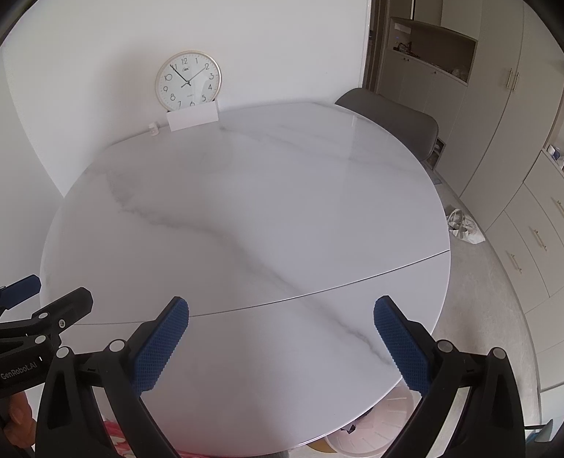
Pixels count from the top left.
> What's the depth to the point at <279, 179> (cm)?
52.6
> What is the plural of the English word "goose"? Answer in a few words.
Geese
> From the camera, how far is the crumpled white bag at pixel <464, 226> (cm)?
125.8
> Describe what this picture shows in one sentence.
A gripper with blue-padded fingers is held over a white marble-patterned table, with a round clock by the wall and pale cabinets to the right.
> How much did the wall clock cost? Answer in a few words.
Can't tell from the photo.
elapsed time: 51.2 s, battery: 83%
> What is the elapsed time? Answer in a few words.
51.2 s
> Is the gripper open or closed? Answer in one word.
Open
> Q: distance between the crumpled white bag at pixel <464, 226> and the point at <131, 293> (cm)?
185.1
